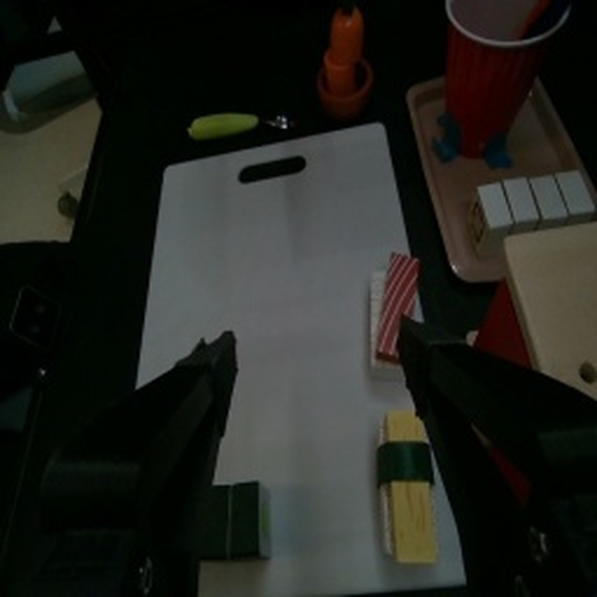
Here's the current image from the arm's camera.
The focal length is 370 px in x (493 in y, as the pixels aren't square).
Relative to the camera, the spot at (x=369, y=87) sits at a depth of 17 in.
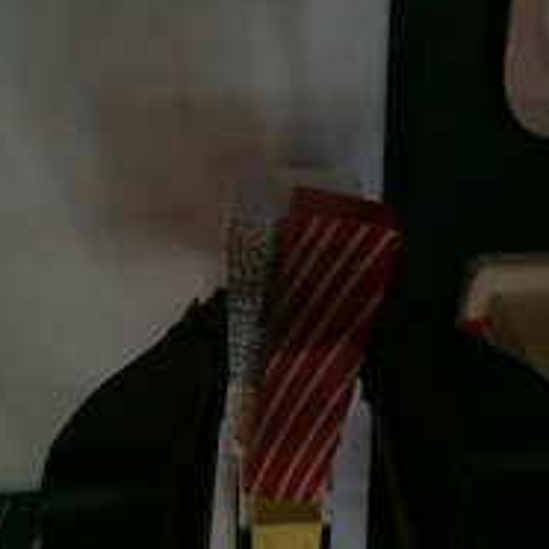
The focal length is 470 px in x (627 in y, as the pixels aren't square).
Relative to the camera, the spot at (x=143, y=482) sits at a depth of 3 in.
